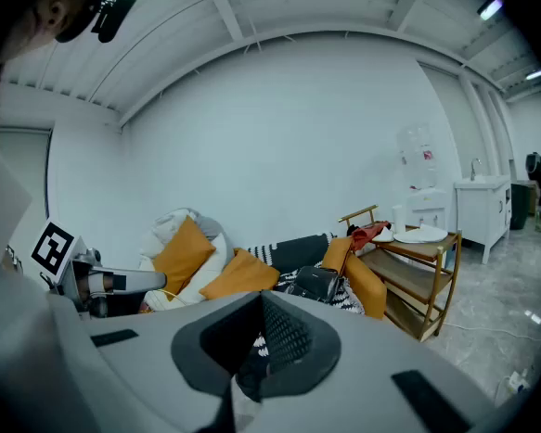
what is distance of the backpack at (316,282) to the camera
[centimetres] Approximately 67.9 centimetres.
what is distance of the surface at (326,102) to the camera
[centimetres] Approximately 100.6 centimetres.
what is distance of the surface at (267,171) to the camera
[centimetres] Approximately 113.4 centimetres.
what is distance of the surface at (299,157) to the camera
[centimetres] Approximately 109.4 centimetres.
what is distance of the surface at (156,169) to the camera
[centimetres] Approximately 123.8 centimetres.
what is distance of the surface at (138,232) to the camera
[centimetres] Approximately 130.4 centimetres.
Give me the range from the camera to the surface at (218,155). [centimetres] It's 116.1 centimetres away.
